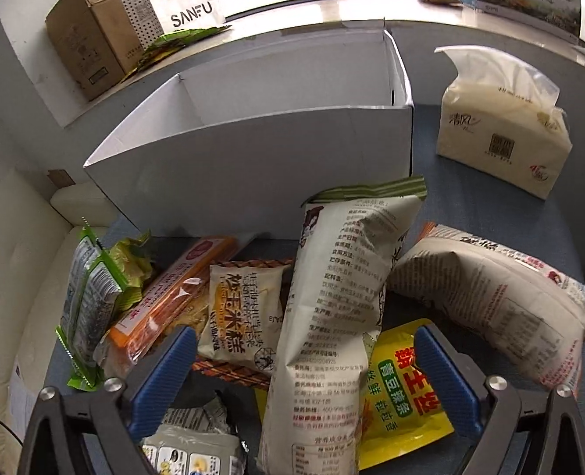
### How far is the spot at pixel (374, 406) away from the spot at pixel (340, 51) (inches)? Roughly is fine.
roughly 14 inches

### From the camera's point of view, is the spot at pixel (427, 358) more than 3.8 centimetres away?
yep

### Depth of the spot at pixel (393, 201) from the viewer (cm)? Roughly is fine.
roughly 12 centimetres

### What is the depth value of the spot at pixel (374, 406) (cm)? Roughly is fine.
roughly 12 centimetres

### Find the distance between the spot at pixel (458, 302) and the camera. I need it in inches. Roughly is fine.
roughly 5 inches

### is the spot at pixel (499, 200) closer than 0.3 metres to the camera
yep

